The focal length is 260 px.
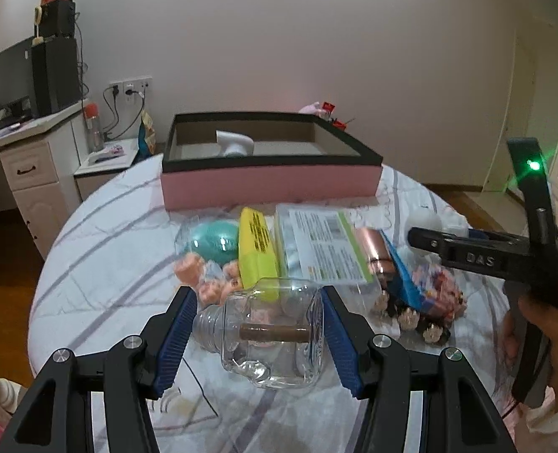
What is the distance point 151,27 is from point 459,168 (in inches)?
113.07

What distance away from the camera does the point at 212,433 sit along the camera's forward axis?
10.4cm

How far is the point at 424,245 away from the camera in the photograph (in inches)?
7.95

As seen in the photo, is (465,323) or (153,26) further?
(153,26)

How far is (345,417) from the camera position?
0.391ft

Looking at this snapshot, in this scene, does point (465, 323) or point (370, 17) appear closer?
point (465, 323)

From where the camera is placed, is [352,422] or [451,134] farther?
[451,134]

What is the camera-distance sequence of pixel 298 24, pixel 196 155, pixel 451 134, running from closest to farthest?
pixel 196 155, pixel 298 24, pixel 451 134

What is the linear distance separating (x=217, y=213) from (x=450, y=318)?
256mm

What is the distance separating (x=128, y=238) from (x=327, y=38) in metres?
1.54

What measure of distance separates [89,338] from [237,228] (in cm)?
14.7

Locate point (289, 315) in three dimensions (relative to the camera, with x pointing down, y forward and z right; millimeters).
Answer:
(39, 110, 5)

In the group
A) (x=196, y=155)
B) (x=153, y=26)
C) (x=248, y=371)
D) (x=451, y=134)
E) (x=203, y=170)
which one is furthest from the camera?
(x=451, y=134)

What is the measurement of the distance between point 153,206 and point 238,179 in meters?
0.10

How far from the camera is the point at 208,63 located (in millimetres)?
1123

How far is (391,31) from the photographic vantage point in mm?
1231

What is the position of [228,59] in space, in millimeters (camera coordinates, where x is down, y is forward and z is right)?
(-886, 1141, -247)

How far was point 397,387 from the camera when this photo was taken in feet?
0.18

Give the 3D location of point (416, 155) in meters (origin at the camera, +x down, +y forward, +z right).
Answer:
(-0.593, 1.909, 1.176)

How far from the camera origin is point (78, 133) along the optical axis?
35.84 inches

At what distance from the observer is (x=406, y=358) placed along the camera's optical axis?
0.07 meters

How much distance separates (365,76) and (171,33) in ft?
3.91

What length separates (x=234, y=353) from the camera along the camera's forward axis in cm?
9.9
